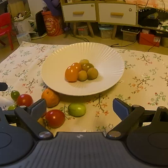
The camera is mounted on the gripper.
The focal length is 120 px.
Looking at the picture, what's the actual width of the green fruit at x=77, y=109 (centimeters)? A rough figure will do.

4 centimeters

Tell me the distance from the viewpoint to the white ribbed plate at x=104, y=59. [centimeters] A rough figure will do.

33 centimeters

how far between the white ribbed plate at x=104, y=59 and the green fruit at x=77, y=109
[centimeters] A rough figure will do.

17 centimeters

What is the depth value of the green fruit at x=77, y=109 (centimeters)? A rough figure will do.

22 centimeters

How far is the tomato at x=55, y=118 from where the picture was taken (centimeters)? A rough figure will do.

20 centimeters

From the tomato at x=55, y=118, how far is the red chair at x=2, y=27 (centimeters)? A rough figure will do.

178 centimeters

